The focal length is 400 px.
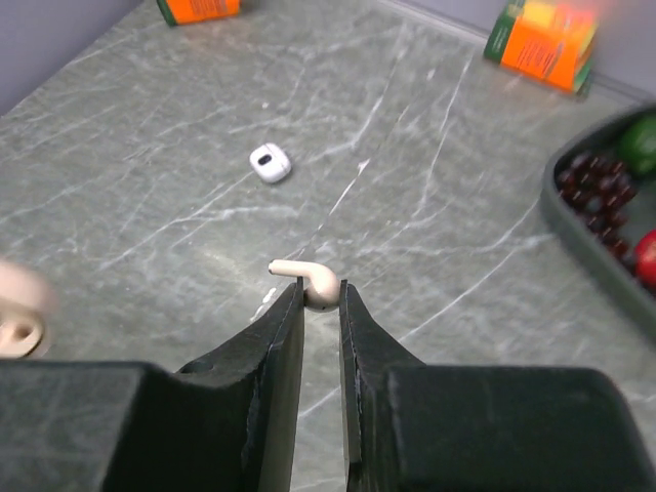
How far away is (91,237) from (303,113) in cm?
32.8

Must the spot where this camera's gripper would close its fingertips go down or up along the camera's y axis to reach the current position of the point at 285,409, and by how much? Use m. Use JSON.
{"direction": "down", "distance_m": 0.019}

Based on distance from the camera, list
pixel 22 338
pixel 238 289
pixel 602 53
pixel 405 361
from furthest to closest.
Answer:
pixel 602 53 → pixel 238 289 → pixel 22 338 → pixel 405 361

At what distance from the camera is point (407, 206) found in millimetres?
515

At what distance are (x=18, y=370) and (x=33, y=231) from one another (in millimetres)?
602

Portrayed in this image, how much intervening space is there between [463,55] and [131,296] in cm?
58.3

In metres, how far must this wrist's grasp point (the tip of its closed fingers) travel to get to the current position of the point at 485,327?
0.355

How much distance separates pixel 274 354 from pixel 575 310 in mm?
472

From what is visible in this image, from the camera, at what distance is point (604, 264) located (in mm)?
421

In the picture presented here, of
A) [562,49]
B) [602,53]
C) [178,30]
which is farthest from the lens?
[178,30]

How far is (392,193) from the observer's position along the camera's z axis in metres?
0.523

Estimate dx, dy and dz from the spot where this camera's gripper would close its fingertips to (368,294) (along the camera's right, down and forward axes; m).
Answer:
(0.044, 0.041, 0.320)

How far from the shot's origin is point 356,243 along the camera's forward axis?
0.496 metres

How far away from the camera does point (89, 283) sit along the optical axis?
1.585 feet

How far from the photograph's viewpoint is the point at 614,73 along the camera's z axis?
599 millimetres

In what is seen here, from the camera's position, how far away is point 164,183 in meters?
0.538

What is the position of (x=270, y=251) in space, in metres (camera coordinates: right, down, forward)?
(-0.080, 0.010, 0.494)

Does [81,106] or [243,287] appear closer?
[243,287]

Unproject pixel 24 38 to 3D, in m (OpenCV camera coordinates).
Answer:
(-0.467, -0.308, 0.599)

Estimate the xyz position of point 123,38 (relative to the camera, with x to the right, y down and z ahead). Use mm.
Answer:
(-349, -338, 656)

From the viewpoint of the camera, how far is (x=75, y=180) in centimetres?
54.4

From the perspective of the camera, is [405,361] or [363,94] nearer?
[405,361]

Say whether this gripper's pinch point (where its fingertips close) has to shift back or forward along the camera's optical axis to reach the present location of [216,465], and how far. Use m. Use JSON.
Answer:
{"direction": "back", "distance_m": 0.096}

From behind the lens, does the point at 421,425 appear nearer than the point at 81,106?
Yes

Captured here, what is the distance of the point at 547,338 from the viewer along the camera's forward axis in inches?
17.44

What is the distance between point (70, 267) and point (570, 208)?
0.602 m

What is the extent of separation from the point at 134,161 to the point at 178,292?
0.211 meters
